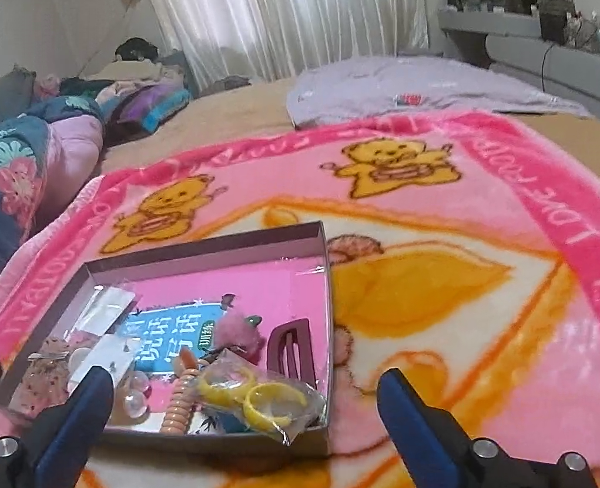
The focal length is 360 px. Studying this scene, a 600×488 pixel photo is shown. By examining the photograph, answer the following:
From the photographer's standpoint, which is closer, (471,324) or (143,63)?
(471,324)

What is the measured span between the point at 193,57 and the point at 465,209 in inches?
102.34

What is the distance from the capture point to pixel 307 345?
0.249m

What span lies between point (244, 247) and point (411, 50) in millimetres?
2659

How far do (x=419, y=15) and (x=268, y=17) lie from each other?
1162 mm

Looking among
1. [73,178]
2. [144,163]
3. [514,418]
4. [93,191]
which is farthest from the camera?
[144,163]

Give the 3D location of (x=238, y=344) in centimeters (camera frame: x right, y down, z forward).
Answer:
(-4.5, 7.3, 25.5)

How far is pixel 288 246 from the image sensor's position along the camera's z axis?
37.7cm

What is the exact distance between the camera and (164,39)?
229.7 centimetres

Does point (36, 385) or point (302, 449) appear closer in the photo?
point (302, 449)

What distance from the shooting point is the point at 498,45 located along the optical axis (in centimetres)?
173.5

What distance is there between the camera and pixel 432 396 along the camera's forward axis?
0.714ft

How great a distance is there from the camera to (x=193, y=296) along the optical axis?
1.171 ft

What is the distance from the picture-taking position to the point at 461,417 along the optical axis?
0.651 ft

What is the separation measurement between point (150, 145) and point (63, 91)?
1221 mm

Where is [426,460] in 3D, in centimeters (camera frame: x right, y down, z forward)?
(3.6, 5.6, 8.0)

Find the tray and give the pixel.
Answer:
(210, 248)

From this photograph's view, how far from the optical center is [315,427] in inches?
7.00
